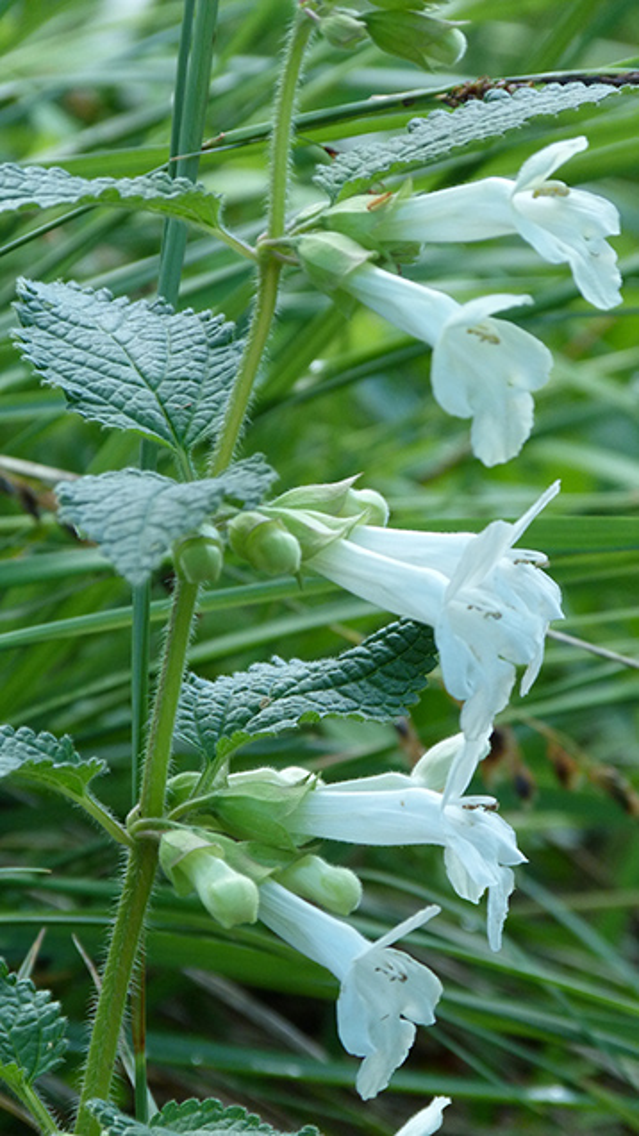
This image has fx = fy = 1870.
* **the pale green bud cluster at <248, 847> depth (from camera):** 0.249 m
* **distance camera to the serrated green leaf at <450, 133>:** 0.247 m
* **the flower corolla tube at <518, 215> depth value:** 0.237 m
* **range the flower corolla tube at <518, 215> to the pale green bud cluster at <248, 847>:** 0.089 m
